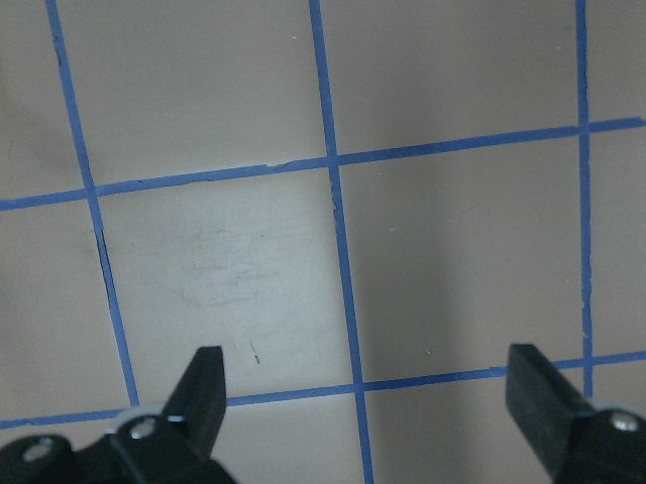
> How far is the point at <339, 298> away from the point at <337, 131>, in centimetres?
~16.6 cm.
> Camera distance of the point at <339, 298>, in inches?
~18.9 in.
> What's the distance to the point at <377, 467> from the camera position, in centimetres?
~51.7 cm.
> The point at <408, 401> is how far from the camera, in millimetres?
~502 mm.
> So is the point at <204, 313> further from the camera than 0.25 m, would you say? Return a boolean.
True
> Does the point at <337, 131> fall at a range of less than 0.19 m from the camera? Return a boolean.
False
